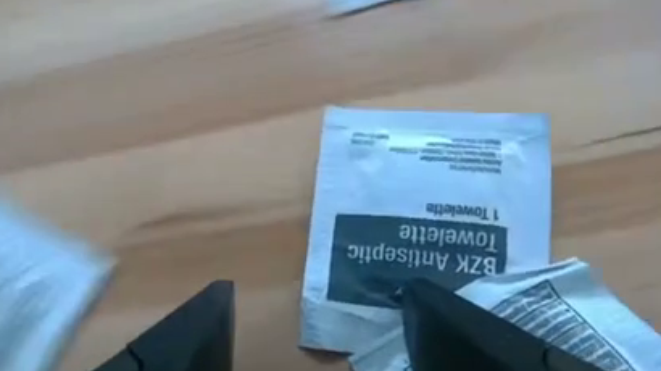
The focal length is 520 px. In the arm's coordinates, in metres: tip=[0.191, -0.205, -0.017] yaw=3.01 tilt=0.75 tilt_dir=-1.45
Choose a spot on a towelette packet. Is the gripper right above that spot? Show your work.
Towelette packet: at (421, 226)
Going straight down, the gripper lands at: (325, 301)
Offset right in the picture ≈ 0.021 m
Offset up in the picture ≈ 0.015 m
Picture right, in the arm's axes = (cos(yaw), sin(yaw)) = (cos(3.01), sin(3.01)) = (-0.991, 0.131)
Picture up, in the arm's axes = (-sin(yaw), cos(yaw)) = (-0.131, -0.991)
Move = offset right × picture right + offset up × picture up = 0.021 × (-0.991, 0.131) + 0.015 × (-0.131, -0.991) = (-0.023, -0.012) m
Goal = tip + move = (0.191, -0.205) + (-0.023, -0.012) = (0.168, -0.217) m
Length of the move = √((-0.023)² + (-0.012)²) = 0.026 m
Lined up (within 0.02 m)? 0.026 ≥ 0.02, so no
